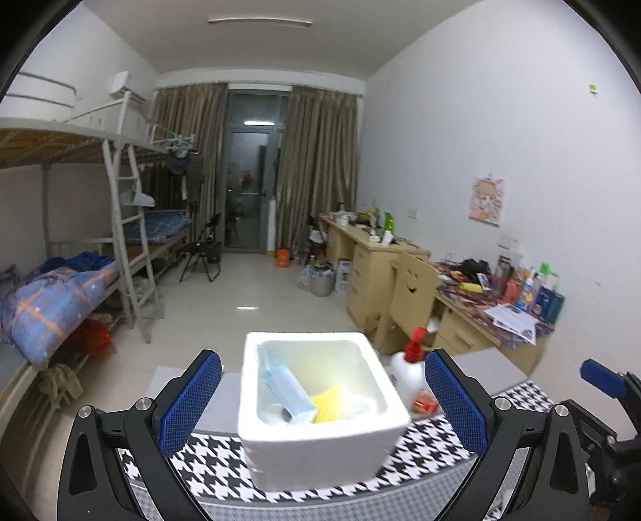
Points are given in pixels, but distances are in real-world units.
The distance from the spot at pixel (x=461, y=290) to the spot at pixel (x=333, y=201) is 2.96 meters.
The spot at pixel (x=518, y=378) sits 0.48 meters from the camera.
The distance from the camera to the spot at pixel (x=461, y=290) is 1.10 meters.
